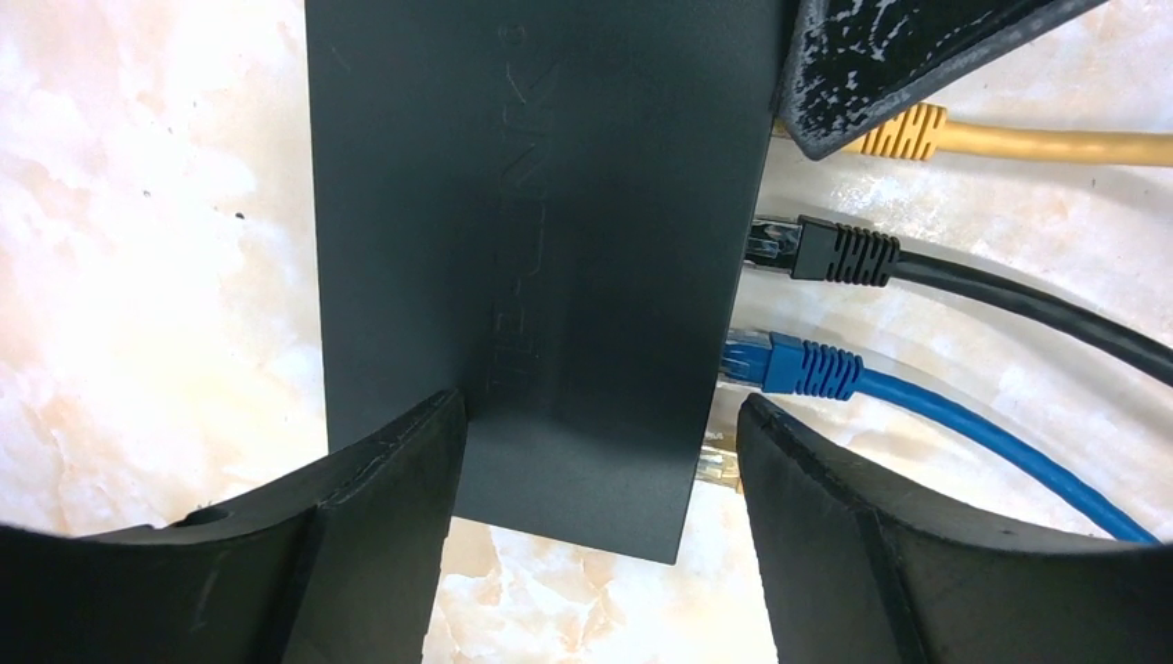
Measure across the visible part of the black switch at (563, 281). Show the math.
Physical size: about 9.9 cm
Edge pixels: (320, 281), (737, 281)
Apparent size = 737 - 320 = 417 px
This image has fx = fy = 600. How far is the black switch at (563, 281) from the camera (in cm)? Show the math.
Distance from the camera = focal length * physical size / apparent size = 600 * 9.9 / 417 = 14.2 cm
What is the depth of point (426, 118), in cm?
12.7
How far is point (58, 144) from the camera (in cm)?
17.4
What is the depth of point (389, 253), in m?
0.140
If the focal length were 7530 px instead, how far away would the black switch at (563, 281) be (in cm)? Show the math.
Distance from the camera = focal length * physical size / apparent size = 7530 * 9.9 / 417 = 178.8 cm
